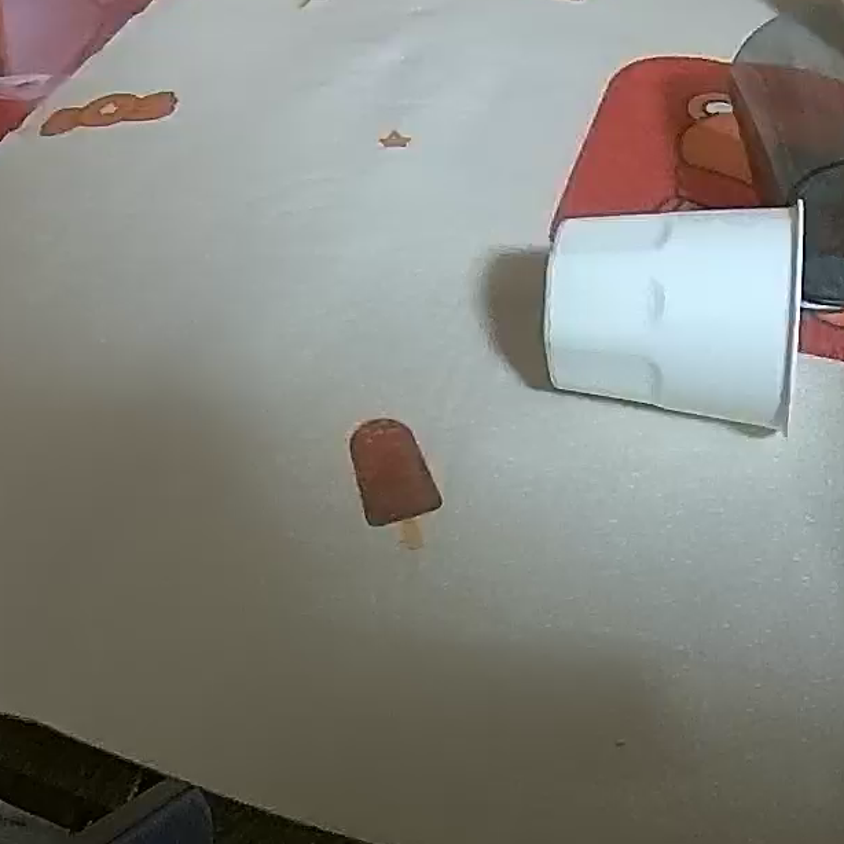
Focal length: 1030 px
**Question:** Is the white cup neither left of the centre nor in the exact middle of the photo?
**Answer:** yes

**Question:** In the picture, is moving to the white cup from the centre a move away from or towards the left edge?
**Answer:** away from

